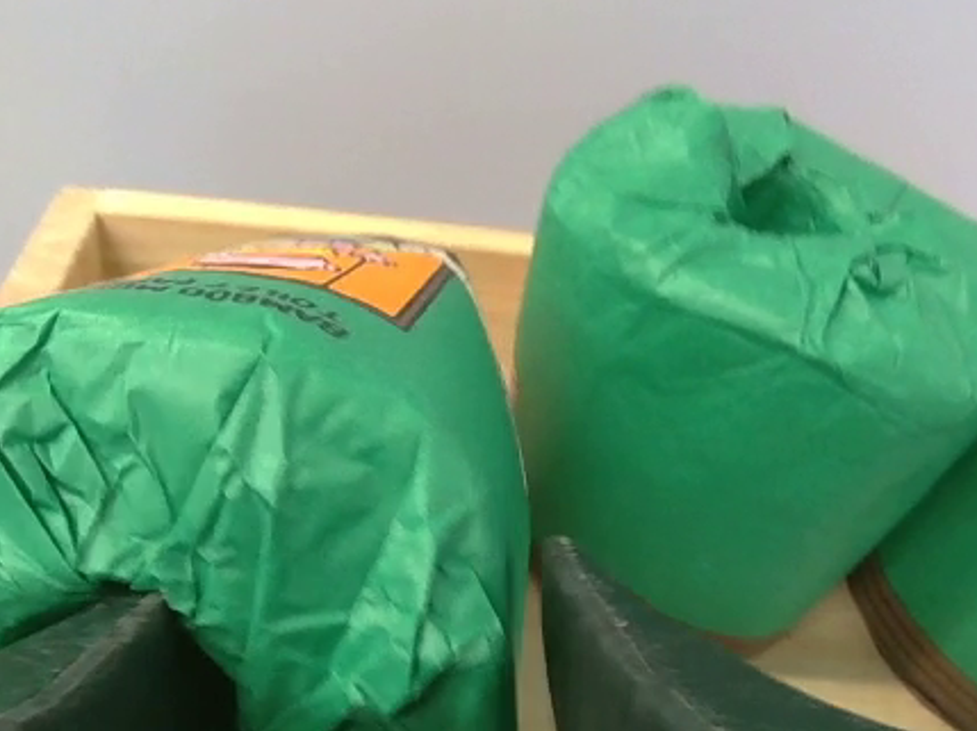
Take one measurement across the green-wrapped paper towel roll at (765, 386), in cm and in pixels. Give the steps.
Real size ≈ 10.4 cm
Edge pixels: (535, 252), (931, 482)
Apparent size = √((931 − 535)² + (482 − 252)²) = 458 px
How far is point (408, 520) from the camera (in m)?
0.108
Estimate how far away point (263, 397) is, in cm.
10.3
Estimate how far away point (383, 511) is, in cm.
10.8
